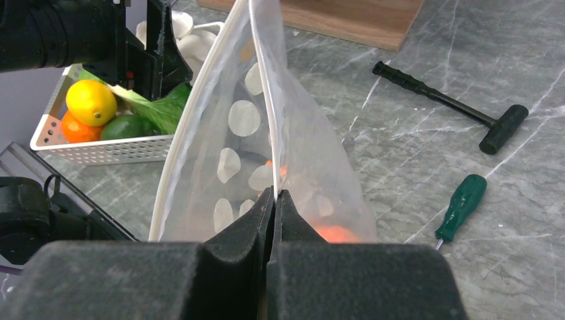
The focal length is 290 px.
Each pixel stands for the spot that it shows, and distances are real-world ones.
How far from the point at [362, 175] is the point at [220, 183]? 0.244m
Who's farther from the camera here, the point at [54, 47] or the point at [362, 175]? the point at [362, 175]
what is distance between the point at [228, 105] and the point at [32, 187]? 0.338m
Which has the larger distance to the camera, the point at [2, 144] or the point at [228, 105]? the point at [2, 144]
